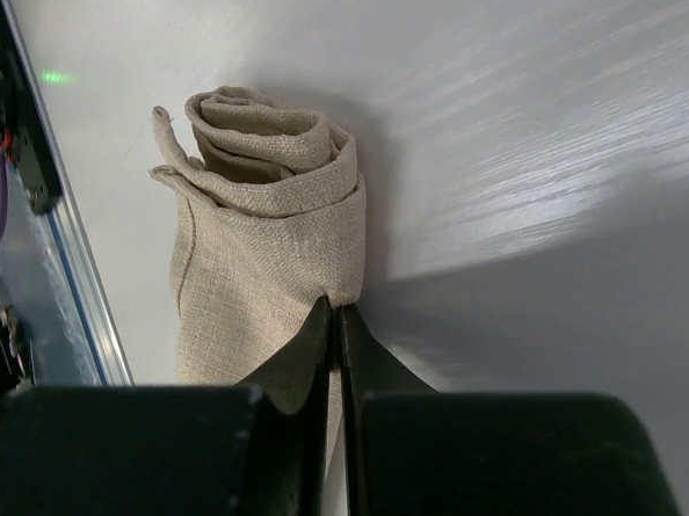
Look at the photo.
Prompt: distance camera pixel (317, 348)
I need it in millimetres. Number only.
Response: 99

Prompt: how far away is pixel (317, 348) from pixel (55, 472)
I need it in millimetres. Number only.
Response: 70

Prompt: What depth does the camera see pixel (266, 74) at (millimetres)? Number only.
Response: 152

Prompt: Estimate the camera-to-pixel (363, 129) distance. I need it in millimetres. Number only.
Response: 128

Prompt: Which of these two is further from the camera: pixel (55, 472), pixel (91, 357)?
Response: pixel (91, 357)

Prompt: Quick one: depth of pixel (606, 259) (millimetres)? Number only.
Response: 92

